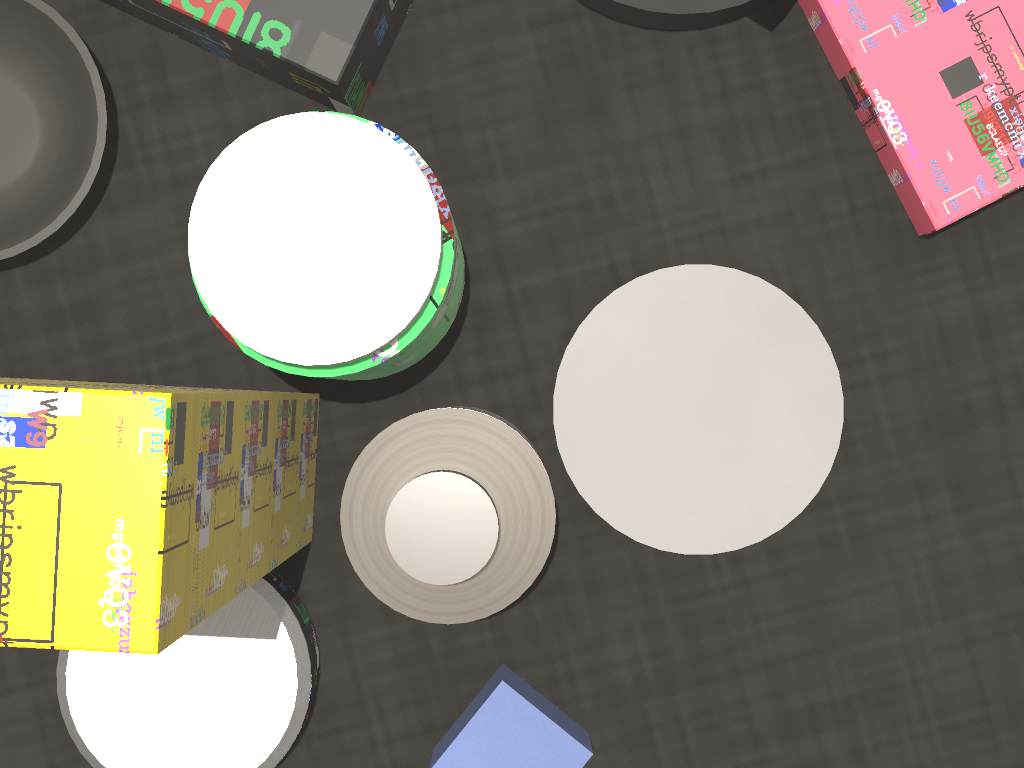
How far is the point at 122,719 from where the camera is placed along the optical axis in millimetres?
606

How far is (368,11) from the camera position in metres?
0.568

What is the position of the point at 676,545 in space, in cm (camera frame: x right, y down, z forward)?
(5.7, 5.6, 63.7)

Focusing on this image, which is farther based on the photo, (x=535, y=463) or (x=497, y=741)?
(x=497, y=741)

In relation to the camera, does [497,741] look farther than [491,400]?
No

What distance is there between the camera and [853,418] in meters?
0.642

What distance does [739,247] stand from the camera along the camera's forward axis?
0.642m

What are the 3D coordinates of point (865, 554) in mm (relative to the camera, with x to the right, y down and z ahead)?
(124, 60, 642)

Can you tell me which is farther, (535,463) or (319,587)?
(319,587)

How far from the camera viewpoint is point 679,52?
2.108 feet

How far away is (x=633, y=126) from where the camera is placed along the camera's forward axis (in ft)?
2.107

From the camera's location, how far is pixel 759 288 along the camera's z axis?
0.638m

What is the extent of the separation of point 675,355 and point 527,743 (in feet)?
0.469

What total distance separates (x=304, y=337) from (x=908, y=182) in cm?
23.5

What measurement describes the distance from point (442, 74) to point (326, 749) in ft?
0.788

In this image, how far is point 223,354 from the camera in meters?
0.642

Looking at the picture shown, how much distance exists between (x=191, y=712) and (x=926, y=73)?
1.068 feet
